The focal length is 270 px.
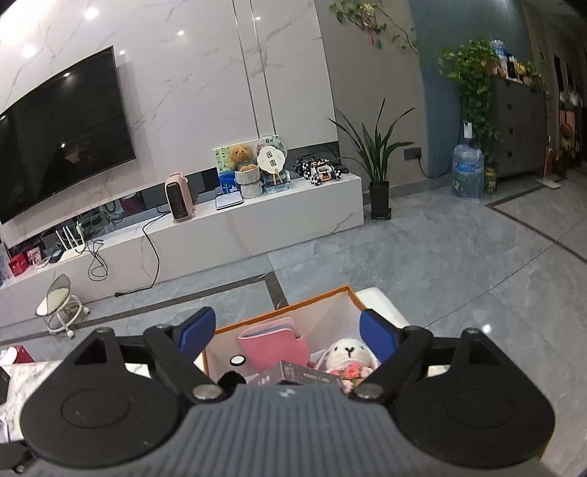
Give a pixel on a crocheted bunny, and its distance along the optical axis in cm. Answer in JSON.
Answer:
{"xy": [349, 354], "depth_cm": 32.6}

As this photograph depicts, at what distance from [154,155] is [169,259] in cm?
61.1

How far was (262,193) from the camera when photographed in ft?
4.98

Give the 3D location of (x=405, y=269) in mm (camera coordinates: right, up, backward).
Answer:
(545, -106, -1202)

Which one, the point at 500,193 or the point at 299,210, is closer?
the point at 299,210

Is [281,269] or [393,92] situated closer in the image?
[281,269]

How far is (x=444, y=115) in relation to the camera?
1.75 m

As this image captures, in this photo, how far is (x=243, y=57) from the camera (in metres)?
1.28

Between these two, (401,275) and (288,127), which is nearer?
(401,275)

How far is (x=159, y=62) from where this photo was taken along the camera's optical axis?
1.16m

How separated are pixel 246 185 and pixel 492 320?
4.432 ft

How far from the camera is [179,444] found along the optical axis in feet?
0.13

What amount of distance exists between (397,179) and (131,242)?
5.996 feet

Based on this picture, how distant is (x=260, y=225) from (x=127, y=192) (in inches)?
33.44

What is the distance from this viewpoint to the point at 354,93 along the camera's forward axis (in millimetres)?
1540

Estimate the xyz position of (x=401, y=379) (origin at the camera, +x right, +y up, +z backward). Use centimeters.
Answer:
(3.0, -3.5, -6.2)

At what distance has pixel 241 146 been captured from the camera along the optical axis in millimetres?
1445

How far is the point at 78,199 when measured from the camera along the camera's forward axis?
52.78 inches
